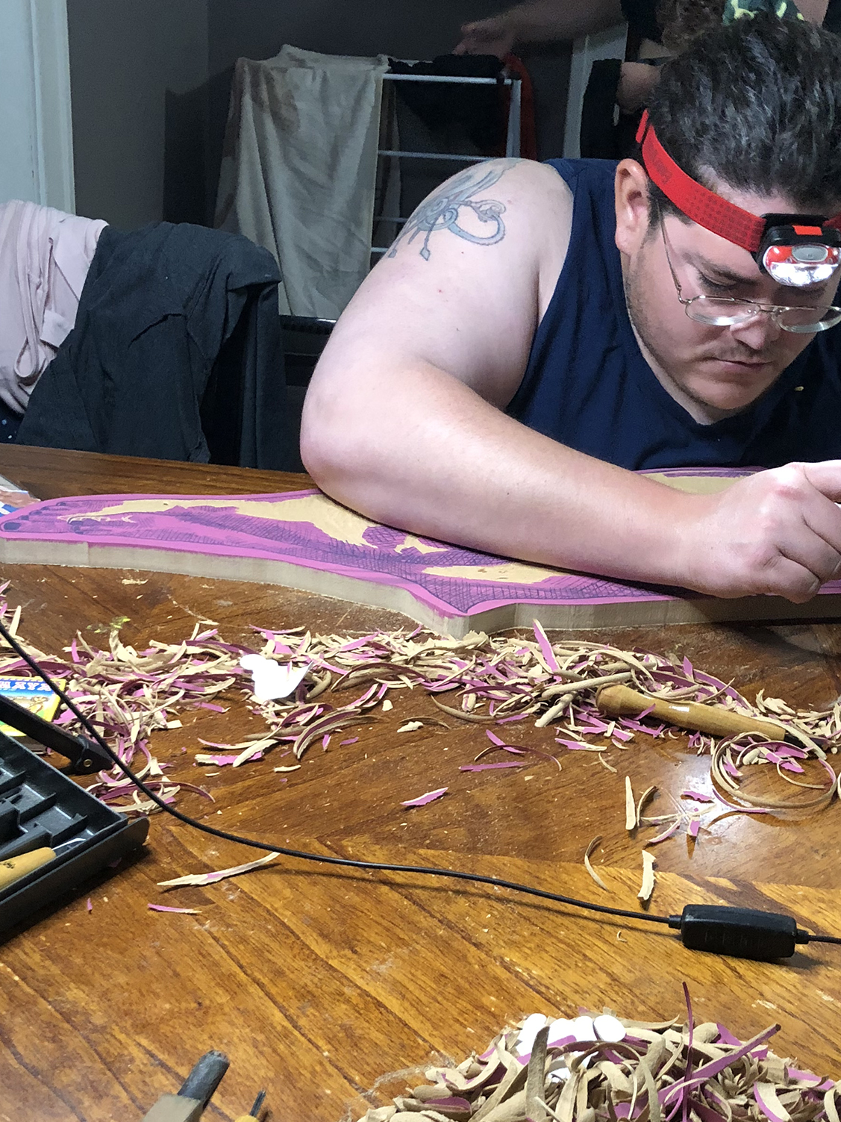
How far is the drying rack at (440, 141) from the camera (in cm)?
252.3
